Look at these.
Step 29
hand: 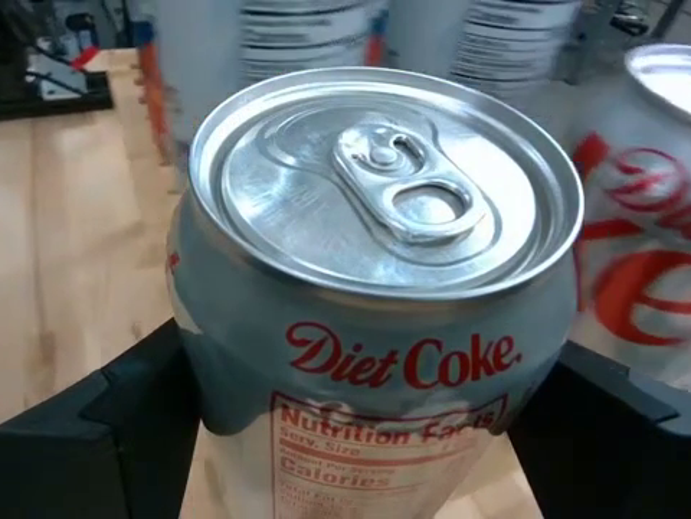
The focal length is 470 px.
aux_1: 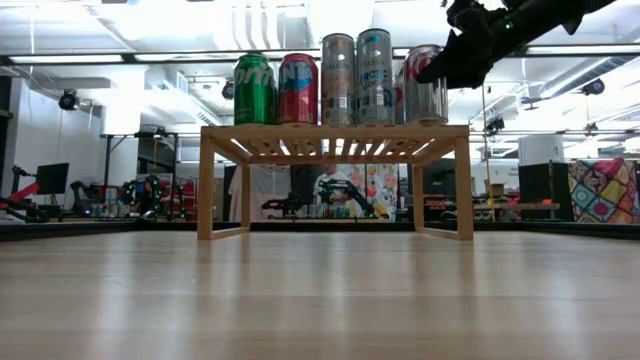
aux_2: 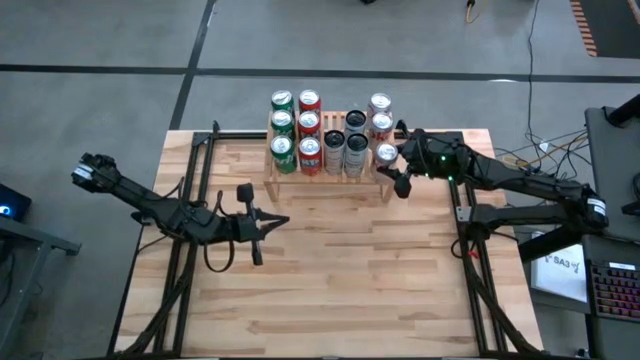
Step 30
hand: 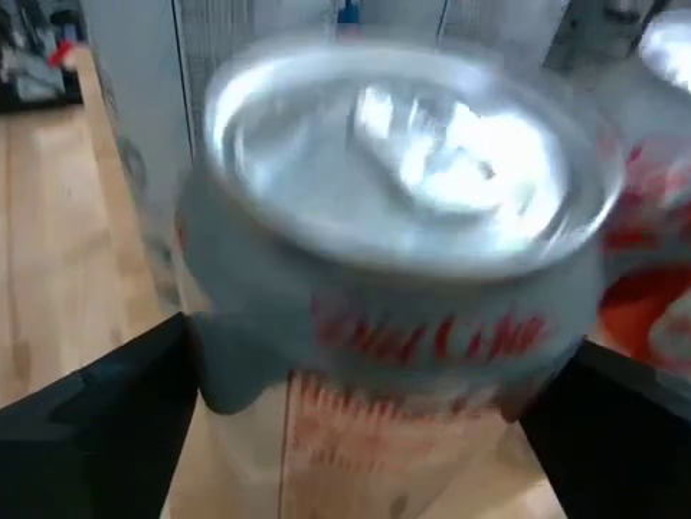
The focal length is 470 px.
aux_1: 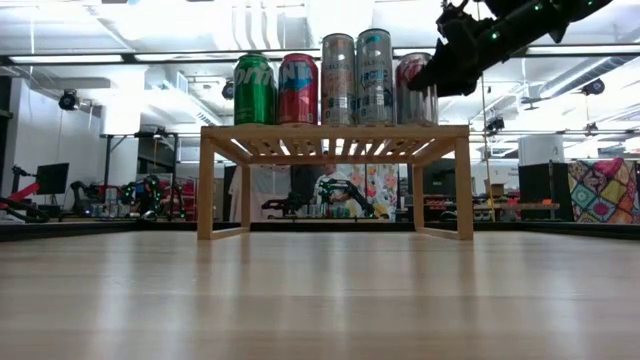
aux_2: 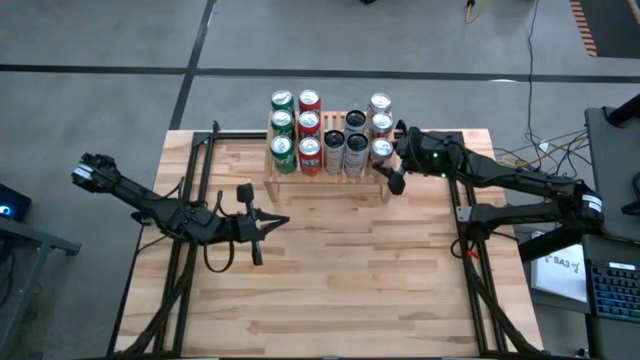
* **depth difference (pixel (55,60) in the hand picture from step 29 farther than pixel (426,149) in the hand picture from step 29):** 497 mm
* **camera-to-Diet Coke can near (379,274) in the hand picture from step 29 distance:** 61 mm
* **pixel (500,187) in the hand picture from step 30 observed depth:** 67 mm
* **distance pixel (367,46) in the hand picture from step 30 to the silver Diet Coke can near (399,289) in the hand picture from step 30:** 45 mm
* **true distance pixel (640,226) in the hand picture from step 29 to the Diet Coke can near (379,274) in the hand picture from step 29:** 78 mm
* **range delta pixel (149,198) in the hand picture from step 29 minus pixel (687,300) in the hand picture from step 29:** 130 mm
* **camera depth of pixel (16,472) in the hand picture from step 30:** 46 mm
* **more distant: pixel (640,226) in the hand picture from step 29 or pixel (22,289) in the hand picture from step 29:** pixel (22,289) in the hand picture from step 29
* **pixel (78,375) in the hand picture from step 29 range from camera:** 339 mm
